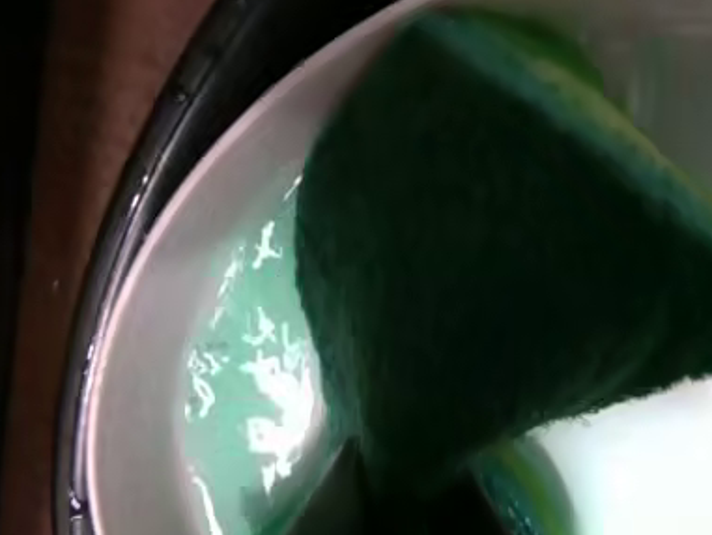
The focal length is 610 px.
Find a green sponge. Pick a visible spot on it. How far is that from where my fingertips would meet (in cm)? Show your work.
Where the fingertips would meet: pixel (391, 470), depth ≈ 9.5 cm
Green sponge: pixel (526, 236), depth ≈ 8.1 cm
Forward = object depth - fingertip depth = 8.1 - 9.5 = -1.4 cm
Right of the fingertips ≈ 1.8 cm
Down from the fingertips ≈ -3.6 cm
Straight-line distance = √(forward² + right² + down²) = √((-1.4)² + 1.8² + (-3.6)²) = 4.3 cm
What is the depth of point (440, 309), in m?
0.08
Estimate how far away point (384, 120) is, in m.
0.08
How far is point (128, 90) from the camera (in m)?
0.10
